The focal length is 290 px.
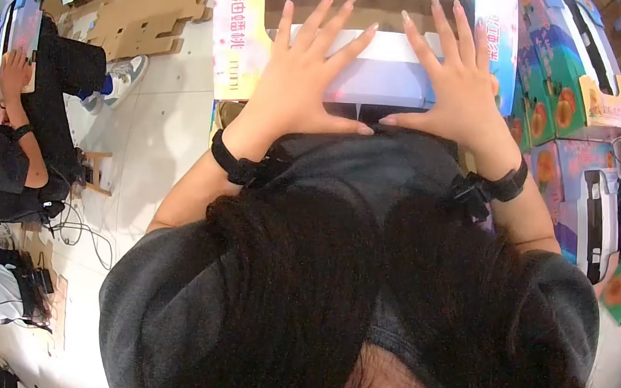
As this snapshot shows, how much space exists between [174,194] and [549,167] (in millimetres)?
681

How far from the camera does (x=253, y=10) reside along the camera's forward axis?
0.28m

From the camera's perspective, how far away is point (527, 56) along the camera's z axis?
471mm

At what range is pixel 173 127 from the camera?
99.3 cm

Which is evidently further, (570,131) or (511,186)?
(570,131)

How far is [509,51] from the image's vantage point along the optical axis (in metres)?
0.27

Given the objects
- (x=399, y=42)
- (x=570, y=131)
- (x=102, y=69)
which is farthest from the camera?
(x=102, y=69)

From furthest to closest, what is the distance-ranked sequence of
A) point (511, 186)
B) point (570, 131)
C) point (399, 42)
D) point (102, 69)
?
point (102, 69) → point (570, 131) → point (399, 42) → point (511, 186)

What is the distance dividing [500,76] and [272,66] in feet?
0.94

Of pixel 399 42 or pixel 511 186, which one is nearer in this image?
pixel 511 186

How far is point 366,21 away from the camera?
13.78 inches

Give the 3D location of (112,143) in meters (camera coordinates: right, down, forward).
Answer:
(-0.864, -0.190, 1.014)

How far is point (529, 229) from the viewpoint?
28.2cm

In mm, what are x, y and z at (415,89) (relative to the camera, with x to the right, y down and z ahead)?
(125, -122, 309)

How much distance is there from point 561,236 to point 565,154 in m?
0.17

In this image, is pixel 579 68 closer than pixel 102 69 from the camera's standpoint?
Yes

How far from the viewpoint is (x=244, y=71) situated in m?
0.32

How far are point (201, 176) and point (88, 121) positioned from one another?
48.26 inches

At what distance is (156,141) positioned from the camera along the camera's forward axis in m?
1.00

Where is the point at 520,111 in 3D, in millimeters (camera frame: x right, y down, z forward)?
(517, -188, 542)

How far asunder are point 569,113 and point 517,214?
312 millimetres

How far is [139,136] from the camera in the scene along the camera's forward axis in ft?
3.30

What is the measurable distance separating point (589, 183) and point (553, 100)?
30.1 centimetres
